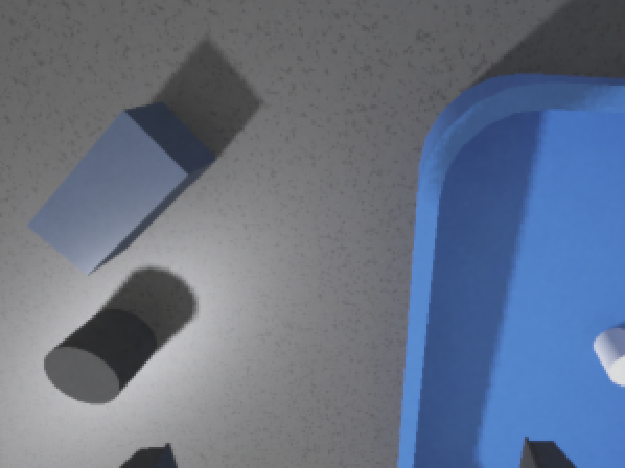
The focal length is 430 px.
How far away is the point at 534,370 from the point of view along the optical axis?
0.579 feet

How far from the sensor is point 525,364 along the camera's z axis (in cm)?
17.6

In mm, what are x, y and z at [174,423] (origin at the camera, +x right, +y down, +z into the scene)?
(-75, 108, 247)

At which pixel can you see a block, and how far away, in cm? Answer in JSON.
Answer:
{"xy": [122, 186], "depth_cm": 16.5}

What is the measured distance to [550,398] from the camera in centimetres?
18.0

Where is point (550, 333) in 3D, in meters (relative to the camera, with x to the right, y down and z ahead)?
(0.105, 0.043, 0.167)

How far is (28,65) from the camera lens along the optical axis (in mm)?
183

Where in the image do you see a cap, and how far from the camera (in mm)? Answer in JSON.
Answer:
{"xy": [621, 356], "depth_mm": 145}

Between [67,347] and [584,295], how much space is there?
0.707ft

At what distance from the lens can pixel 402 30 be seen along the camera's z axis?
0.145m

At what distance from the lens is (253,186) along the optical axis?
179 mm

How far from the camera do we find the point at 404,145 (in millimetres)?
158

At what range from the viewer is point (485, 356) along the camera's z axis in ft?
0.589
